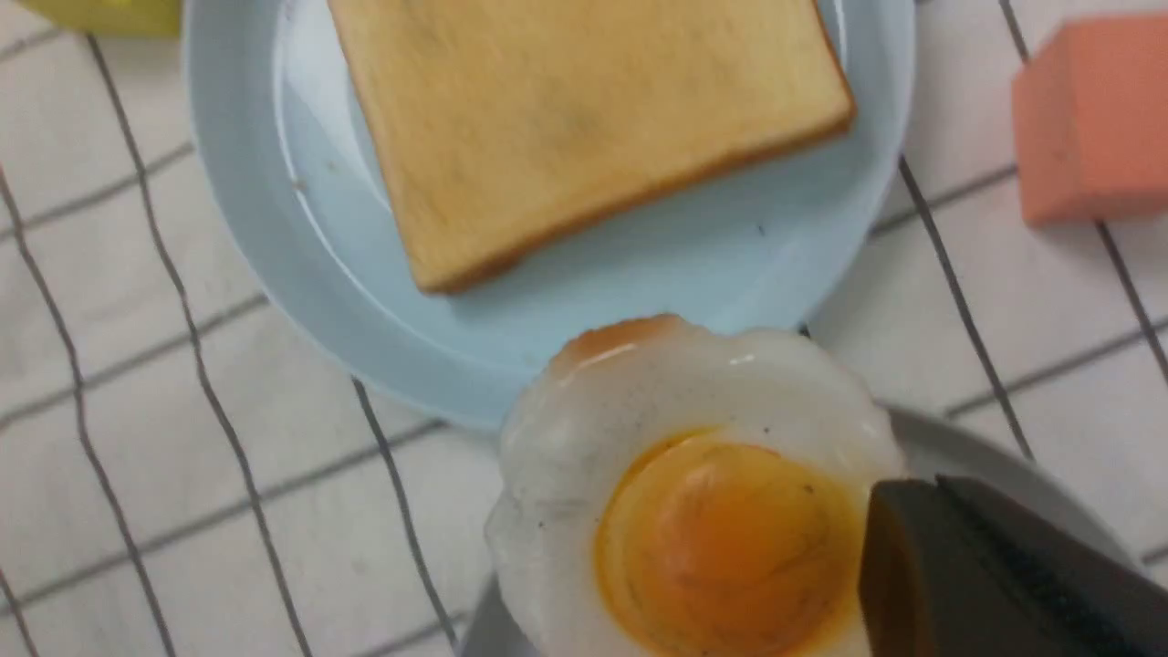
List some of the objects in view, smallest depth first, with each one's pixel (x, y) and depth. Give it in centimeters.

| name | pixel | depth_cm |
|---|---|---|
| gray plate | [932, 447] | 20.7 |
| toast slice | [501, 130] | 20.9 |
| light blue plate | [283, 140] | 23.5 |

